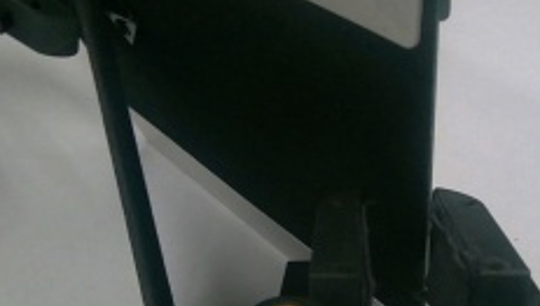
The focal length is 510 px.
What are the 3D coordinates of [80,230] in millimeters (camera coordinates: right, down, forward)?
(-72, 30, 209)

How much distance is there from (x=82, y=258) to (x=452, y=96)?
0.611 ft

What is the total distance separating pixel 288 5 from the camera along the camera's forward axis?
0.089 m

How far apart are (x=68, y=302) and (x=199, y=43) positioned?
0.350 feet

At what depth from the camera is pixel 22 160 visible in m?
0.242

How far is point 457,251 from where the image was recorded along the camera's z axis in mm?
77

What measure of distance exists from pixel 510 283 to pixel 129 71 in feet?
0.562

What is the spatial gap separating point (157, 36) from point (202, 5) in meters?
0.054

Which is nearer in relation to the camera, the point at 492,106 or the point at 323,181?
the point at 323,181

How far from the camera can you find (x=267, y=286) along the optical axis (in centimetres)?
18.3

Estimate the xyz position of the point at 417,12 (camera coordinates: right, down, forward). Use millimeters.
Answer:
(20, -19, 68)

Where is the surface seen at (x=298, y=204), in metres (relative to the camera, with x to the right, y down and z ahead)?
(0.009, 0.015, 0.149)

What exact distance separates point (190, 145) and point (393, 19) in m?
0.140

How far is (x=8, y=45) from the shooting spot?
12.29 inches

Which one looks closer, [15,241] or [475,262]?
[475,262]

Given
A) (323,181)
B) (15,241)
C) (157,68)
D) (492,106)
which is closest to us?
(323,181)

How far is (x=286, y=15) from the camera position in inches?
3.57

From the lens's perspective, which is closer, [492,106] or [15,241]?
[15,241]

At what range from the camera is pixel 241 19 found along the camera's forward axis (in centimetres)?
10.3

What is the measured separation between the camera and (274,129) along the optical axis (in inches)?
5.00

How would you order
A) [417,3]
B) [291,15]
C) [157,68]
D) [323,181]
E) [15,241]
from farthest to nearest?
[15,241] → [157,68] → [323,181] → [291,15] → [417,3]

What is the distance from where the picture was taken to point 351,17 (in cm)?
7.8
